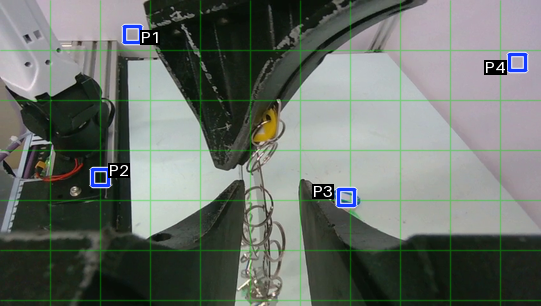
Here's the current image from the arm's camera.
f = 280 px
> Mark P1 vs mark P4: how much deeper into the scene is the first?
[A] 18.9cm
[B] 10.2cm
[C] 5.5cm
[B]
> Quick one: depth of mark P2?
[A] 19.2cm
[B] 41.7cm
[B]
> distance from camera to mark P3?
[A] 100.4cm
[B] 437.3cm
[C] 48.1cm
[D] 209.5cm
[C]
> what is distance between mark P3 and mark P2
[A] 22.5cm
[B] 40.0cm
[B]
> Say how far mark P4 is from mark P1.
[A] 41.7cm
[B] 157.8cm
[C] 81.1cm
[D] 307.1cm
[C]
